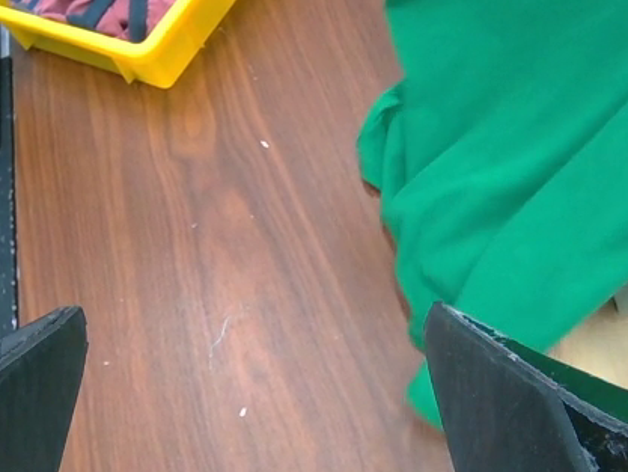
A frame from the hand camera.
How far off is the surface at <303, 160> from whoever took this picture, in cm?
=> Roughly 46.6cm.
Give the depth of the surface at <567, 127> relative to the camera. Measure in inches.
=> Estimated at 12.5in.
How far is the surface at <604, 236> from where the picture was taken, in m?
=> The surface at <604, 236> sits about 0.278m away.
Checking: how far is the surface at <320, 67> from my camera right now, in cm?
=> Somewhere near 50.9cm.
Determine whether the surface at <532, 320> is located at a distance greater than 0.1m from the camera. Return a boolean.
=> true
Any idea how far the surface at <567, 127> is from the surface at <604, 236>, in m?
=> They're about 0.068m apart.
